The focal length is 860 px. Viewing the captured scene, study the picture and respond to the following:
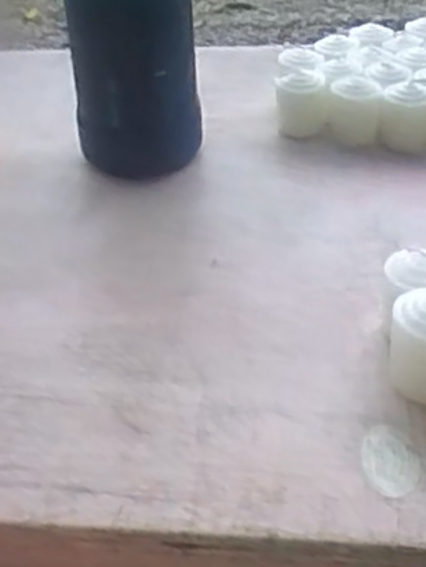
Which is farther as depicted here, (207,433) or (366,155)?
(366,155)

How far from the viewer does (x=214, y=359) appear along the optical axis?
0.46 metres

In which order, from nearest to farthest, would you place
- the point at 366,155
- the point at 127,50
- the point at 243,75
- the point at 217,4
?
1. the point at 127,50
2. the point at 366,155
3. the point at 243,75
4. the point at 217,4

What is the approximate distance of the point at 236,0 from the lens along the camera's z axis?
8.997ft

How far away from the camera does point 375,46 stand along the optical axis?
69.2 centimetres

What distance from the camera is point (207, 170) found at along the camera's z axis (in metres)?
0.63

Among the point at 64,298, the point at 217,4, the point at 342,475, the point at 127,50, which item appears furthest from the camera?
the point at 217,4

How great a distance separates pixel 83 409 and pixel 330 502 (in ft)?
0.43

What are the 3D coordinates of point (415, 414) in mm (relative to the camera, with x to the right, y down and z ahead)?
(99, 63, 430)

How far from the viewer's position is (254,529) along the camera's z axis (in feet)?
1.25

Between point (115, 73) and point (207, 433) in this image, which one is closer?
point (207, 433)

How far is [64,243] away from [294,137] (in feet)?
0.70

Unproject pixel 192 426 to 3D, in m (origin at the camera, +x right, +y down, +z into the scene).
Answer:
(-0.010, 0.069, 0.425)

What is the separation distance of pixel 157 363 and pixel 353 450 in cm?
11.1

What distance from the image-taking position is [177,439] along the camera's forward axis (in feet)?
1.37

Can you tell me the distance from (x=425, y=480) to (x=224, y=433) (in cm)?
9.4

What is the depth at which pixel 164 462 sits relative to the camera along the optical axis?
408 millimetres

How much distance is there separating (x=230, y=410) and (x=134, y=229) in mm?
177

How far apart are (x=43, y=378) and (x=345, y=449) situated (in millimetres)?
159

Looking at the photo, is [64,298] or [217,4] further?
[217,4]

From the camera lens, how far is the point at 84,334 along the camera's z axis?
1.568ft

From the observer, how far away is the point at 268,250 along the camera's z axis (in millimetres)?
541

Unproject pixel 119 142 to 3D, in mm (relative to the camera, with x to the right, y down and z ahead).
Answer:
(-67, -100, 602)
